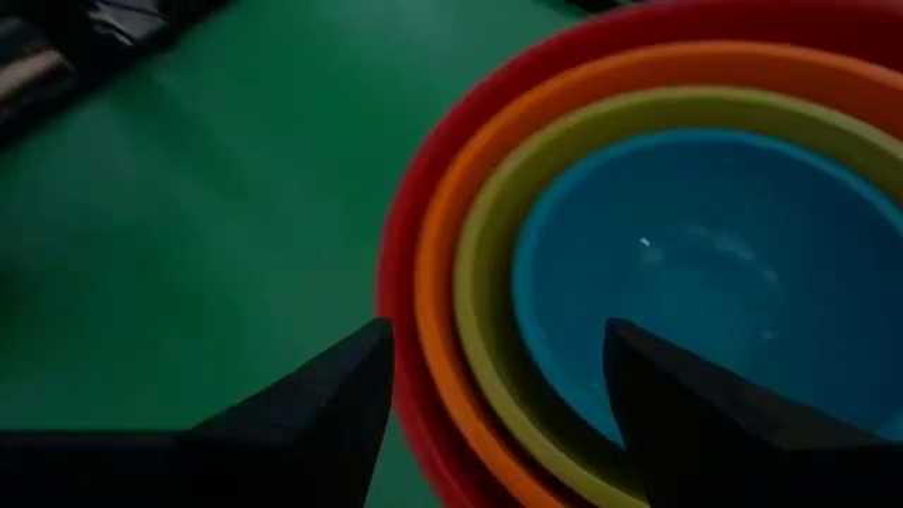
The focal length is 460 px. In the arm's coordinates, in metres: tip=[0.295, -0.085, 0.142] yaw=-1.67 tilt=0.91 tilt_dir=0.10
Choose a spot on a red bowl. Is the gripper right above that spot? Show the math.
Red bowl: at (851, 27)
Going straight down, the gripper lands at: (529, 399)
Offset right in the image ≈ 0.147 m
Offset up in the image ≈ 0.138 m
Image right, in the arm's axes = (cos(yaw), sin(yaw)) = (cos(-1.67), sin(-1.67)) = (-0.099, -0.995)
Image up, in the arm's axes = (-sin(yaw), cos(yaw)) = (0.995, -0.099)
Move = offset right × image right + offset up × image up = 0.147 × (-0.099, -0.995) + 0.138 × (0.995, -0.099) = (0.123, -0.160) m
New position = tip + move = (0.295, -0.085) + (0.123, -0.160) = (0.418, -0.245) m
Length of the move = √(0.123² + (-0.160)²) = 0.202 m
Lined up (within 0.02 m)? 0.202 ≥ 0.02, so no
